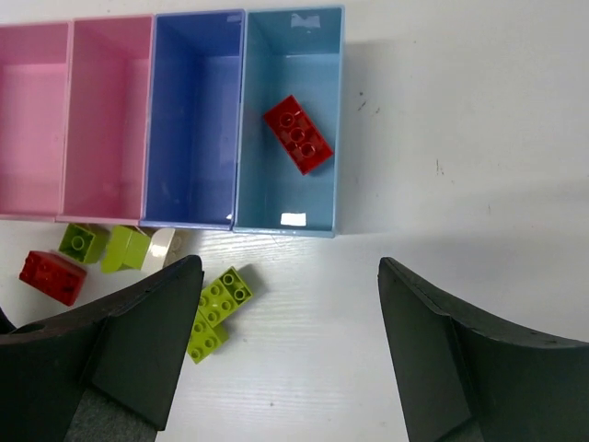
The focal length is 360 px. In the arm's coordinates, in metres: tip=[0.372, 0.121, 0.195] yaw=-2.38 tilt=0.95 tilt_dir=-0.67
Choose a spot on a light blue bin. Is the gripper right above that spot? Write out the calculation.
Light blue bin: pixel (317, 198)
Where the gripper would land: (335, 253)
Error right in the image: about -0.016 m
Error up in the image: about 0.048 m
Image right, in the arm's axes = (cos(yaw), sin(yaw)) = (cos(-2.38), sin(-2.38)) = (-0.724, -0.690)
Image up, in the arm's axes = (-sin(yaw), cos(yaw)) = (0.690, -0.724)
Move = error right * image right + error up * image up = -0.016 * (-0.724, -0.690) + 0.048 * (0.690, -0.724) = (0.045, -0.024) m
New position = tip + move = (0.372, 0.121) + (0.045, -0.024) = (0.417, 0.097) m
Length of the move = sqrt(0.045^2 + (-0.024)^2) = 0.051 m
Lined up (within 0.02 m)? 0.051 >= 0.02, so no
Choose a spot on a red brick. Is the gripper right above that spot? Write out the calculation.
Red brick: pixel (298, 134)
Where the gripper would land: (335, 253)
Error right in the image: about -0.029 m
Error up in the image: about 0.101 m
Image right, in the arm's axes = (cos(yaw), sin(yaw)) = (cos(-2.38), sin(-2.38)) = (-0.724, -0.690)
Image up, in the arm's axes = (-sin(yaw), cos(yaw)) = (0.690, -0.724)
Move = error right * image right + error up * image up = -0.029 * (-0.724, -0.690) + 0.101 * (0.690, -0.724) = (0.091, -0.053) m
New position = tip + move = (0.372, 0.121) + (0.091, -0.053) = (0.463, 0.068) m
Length of the move = sqrt(0.091^2 + (-0.053)^2) = 0.105 m
Lined up (within 0.02 m)? 0.105 >= 0.02, so no
